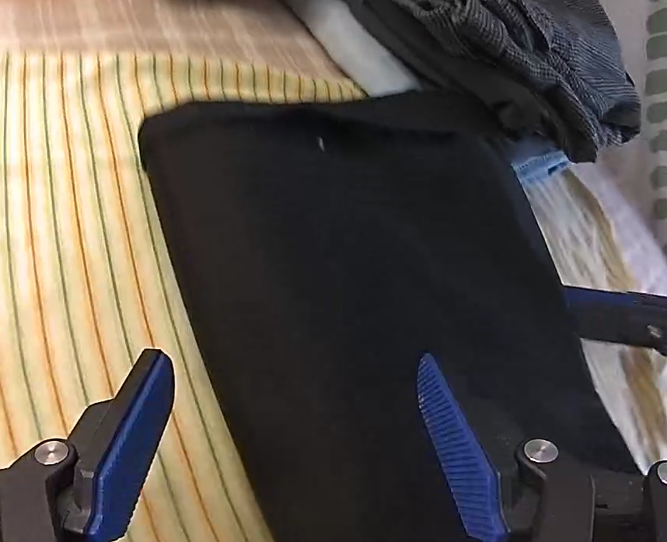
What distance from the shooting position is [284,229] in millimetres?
171

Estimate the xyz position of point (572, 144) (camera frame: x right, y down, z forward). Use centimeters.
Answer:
(16.0, -8.0, 28.2)

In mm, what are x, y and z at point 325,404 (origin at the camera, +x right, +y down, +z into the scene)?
(-2, 43, 151)

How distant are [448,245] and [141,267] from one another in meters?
0.127

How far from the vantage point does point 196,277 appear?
163 millimetres

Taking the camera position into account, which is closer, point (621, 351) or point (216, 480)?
point (216, 480)

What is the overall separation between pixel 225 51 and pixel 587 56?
0.786 feet

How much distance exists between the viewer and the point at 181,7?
249 millimetres

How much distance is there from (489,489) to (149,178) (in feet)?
0.541

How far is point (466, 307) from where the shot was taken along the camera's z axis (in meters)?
0.198

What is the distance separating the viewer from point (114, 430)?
7.9 cm

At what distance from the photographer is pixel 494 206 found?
0.717 feet

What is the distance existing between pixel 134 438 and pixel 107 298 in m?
0.086

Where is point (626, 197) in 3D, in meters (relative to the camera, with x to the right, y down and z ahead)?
(0.376, -0.085, 0.523)

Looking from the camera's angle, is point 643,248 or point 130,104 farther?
point 643,248

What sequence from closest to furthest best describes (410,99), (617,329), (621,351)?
(617,329) < (410,99) < (621,351)

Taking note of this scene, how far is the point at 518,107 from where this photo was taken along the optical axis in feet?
0.739

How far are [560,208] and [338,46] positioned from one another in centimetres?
22.7

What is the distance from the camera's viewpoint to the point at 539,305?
21.3 cm

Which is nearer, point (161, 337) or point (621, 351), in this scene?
point (161, 337)

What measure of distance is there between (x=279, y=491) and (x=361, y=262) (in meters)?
0.088

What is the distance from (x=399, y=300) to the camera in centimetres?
18.1

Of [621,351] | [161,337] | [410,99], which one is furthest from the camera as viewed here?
[621,351]
